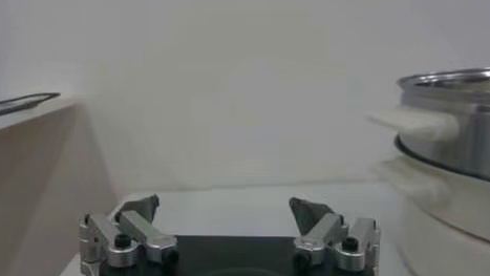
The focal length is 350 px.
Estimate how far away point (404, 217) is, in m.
0.416
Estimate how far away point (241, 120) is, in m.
0.669
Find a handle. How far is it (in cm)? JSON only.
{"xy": [427, 125], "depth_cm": 31.2}
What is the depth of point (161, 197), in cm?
66.9
